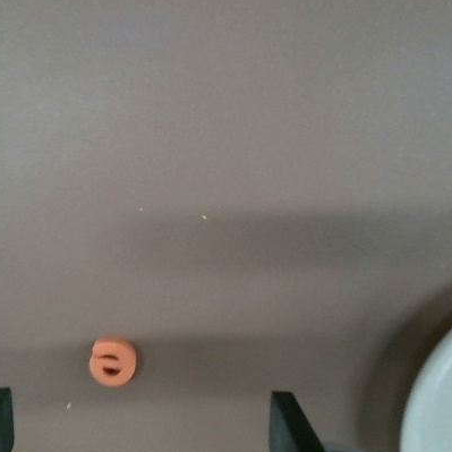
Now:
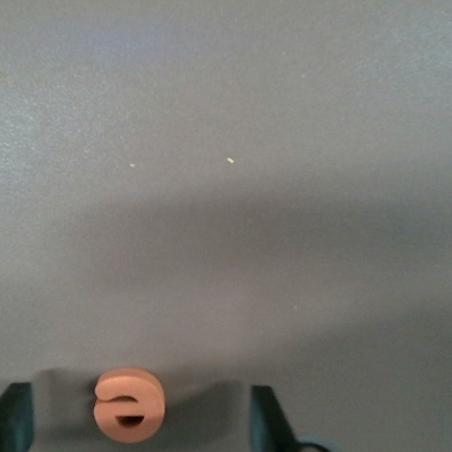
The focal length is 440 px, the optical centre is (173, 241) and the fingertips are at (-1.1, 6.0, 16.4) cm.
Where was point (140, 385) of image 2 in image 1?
[121, 349]
